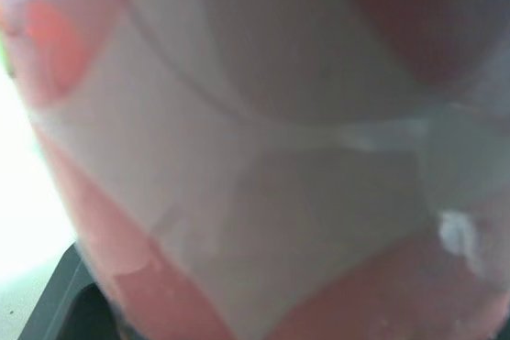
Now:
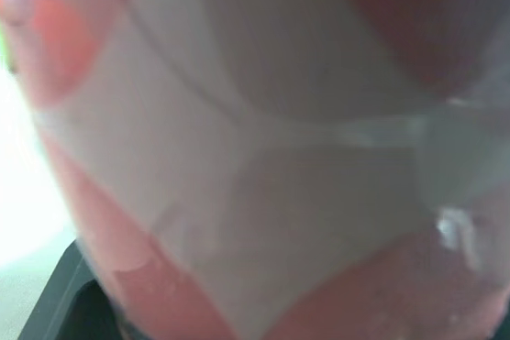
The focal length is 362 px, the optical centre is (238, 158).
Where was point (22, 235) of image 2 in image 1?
[26, 241]
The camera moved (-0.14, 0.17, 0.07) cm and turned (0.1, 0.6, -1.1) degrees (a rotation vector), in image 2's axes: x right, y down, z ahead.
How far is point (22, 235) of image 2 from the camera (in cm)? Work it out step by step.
Match in image 1: (26, 241)
Lens distortion: small
With the camera's turn undone = (26, 241) rotated by (-0.1, -0.6, 1.1) degrees = (19, 238)
Disparity in x = 19 - 22 = -3 px, too small to triangulate
Estimated depth: about 14.2 cm
